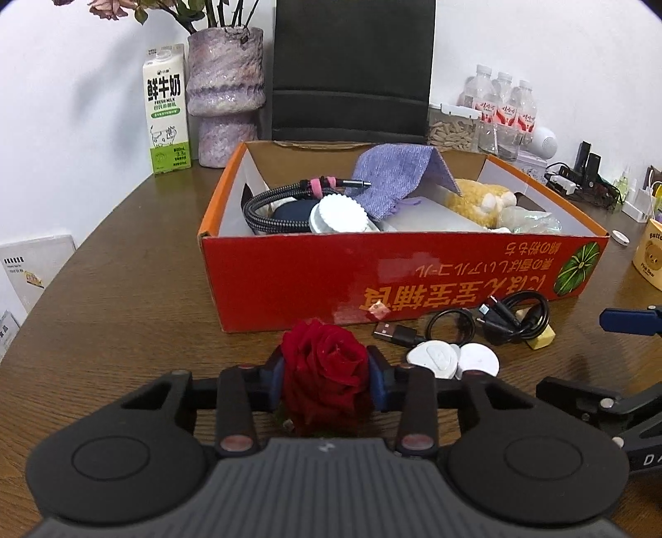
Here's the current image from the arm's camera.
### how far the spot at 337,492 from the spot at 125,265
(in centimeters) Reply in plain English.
Somewhere around 28.5 centimeters.

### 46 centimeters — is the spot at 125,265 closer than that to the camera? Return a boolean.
true

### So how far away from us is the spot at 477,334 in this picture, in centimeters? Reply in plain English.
The depth is 19.4 centimeters.

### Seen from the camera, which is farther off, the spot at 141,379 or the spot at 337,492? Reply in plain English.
The spot at 141,379 lies farther out.

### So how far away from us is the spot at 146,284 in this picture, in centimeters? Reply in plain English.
Looks like 22.7 centimeters.

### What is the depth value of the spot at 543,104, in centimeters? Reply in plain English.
Approximately 53.0 centimeters.

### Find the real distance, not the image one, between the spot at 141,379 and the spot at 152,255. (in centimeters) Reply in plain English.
I get 14.5 centimeters.

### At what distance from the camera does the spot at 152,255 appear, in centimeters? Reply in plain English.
About 26.1 centimeters from the camera.

